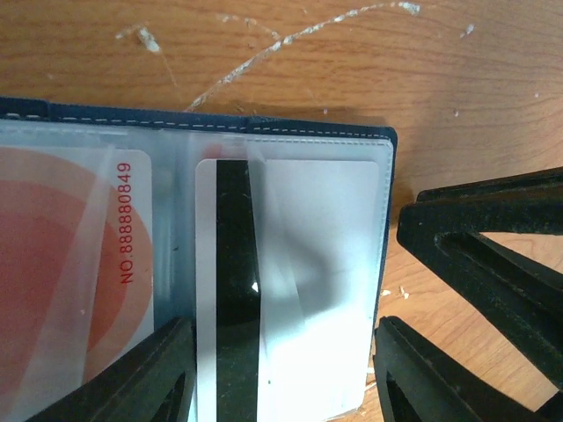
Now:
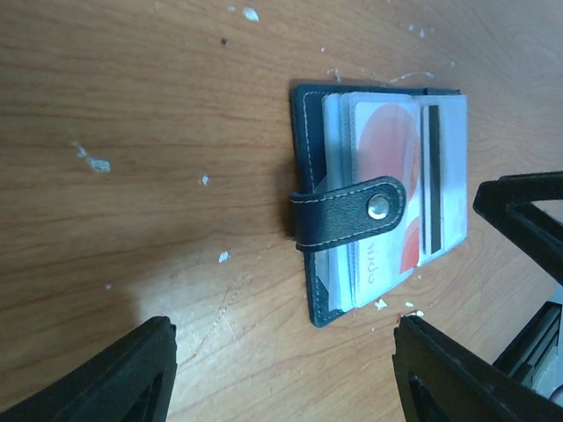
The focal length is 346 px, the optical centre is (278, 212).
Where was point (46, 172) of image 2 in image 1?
out of view
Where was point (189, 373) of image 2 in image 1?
out of view
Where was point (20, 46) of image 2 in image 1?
out of view
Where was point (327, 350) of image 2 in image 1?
out of view
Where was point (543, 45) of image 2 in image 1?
out of view
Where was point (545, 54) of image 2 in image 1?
out of view
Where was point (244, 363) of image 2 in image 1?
out of view
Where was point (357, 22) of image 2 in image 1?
out of view
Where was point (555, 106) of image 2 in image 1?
out of view
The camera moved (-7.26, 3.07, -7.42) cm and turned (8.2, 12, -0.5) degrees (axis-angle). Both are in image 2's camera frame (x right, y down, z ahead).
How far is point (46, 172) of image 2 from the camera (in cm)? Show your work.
In image 1: out of view, so can't triangulate
Depth by eye ≈ 8.3 cm
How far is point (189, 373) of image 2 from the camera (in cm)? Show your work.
In image 1: out of view, so can't triangulate
Depth by eye ≈ 11.4 cm
